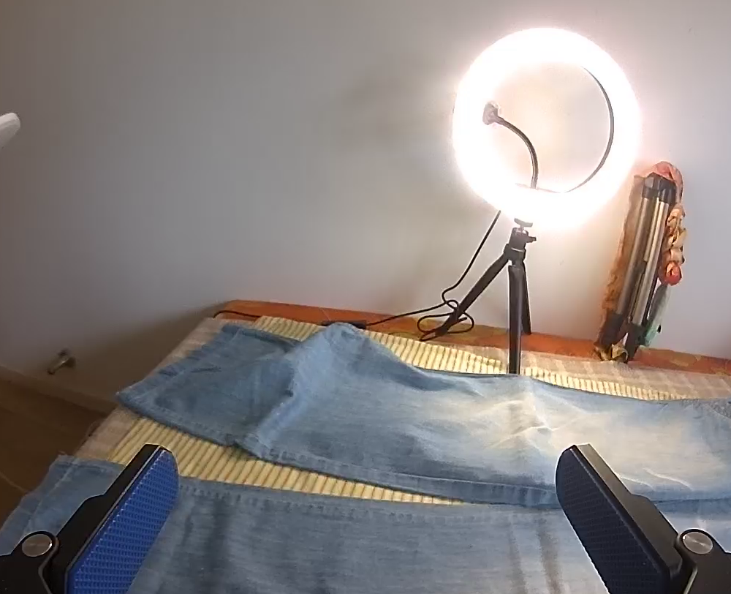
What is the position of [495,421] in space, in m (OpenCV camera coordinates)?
(0.145, 0.139, 0.479)

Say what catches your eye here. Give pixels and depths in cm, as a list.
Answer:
- folded tripod (644, 261): 56.1 cm
- small tripod (517, 291): 57.6 cm

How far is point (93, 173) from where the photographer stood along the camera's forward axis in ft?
2.129

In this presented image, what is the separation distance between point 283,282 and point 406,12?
43.3 centimetres

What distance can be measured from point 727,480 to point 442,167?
1.771 ft

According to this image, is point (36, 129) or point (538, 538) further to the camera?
point (36, 129)

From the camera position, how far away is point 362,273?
0.667 metres

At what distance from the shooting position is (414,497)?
1.204ft

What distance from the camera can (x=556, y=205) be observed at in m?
0.531

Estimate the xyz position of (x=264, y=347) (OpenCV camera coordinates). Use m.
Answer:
(-0.135, 0.067, 0.595)

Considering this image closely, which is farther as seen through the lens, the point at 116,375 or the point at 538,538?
the point at 116,375

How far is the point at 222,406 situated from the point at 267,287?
0.866 feet

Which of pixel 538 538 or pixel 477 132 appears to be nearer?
pixel 538 538

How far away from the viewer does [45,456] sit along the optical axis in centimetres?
71.5

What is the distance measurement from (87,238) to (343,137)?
0.494 meters

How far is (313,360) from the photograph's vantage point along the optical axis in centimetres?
53.6

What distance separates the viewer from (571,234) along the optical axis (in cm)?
63.8

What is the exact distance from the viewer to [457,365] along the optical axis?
1.933 feet
